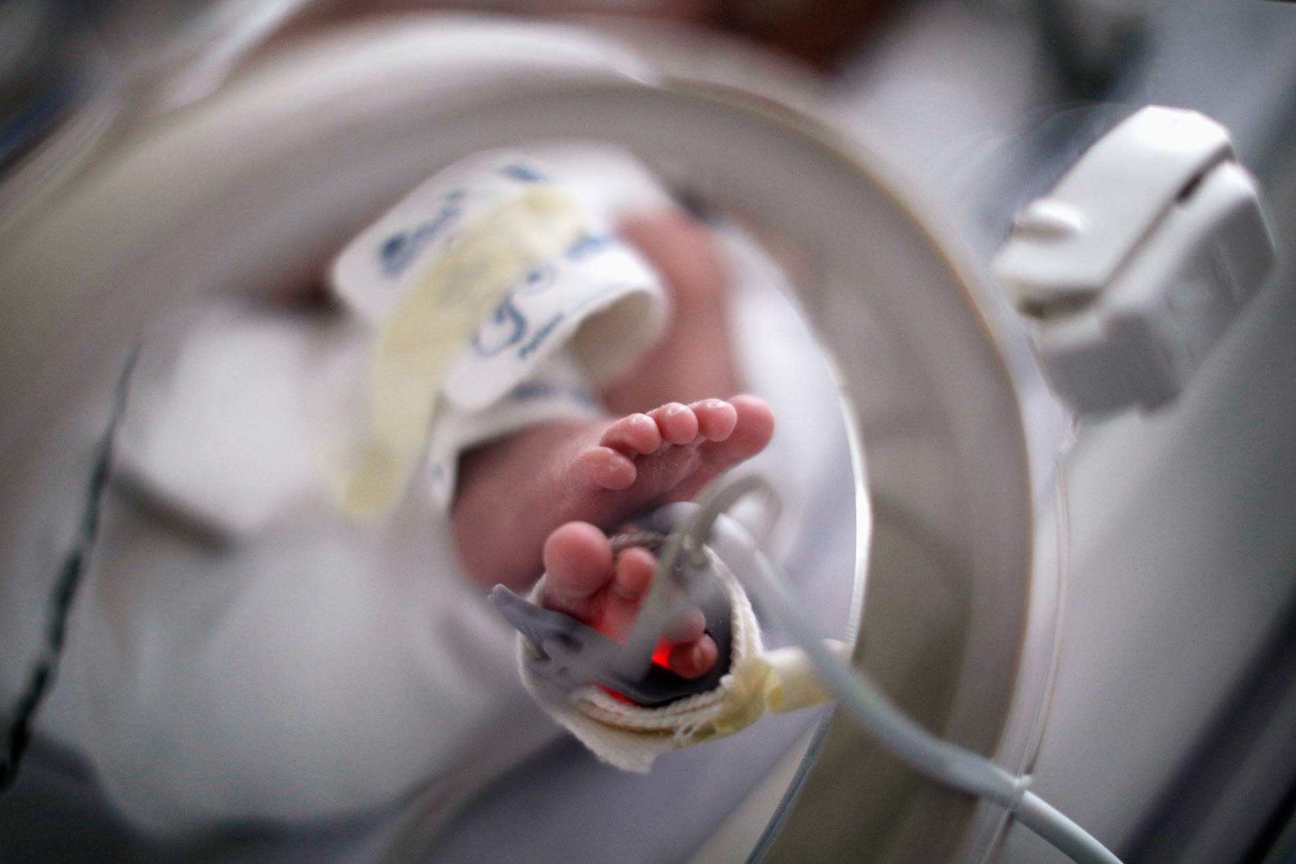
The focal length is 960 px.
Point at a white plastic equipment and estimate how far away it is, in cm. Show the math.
Position in the image: (1137, 260)
Opposite edges: (1067, 398), (1209, 121)
Apparent size = √((1209 − 1067)² + (398 − 121)²) = 311 px
Real size ≈ 6.0 cm
Distance = focal length × real size ÷ apparent size = 960 × 6.0 ÷ 311 = 18.5 cm
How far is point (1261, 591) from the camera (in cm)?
23.0
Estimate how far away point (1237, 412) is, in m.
0.239
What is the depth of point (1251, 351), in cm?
24.0
